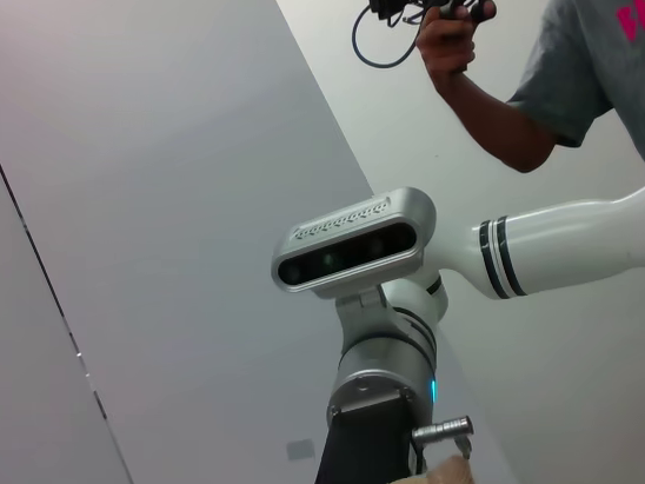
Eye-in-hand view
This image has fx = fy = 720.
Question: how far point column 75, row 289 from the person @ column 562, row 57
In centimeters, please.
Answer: 70.5

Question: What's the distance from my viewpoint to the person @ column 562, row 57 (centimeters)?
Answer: 96.7

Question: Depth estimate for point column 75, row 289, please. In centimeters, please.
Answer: 91.7

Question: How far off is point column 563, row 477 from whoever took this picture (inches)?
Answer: 91.8

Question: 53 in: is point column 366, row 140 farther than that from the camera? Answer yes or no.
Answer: Yes

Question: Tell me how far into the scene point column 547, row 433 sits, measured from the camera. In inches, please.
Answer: 92.1

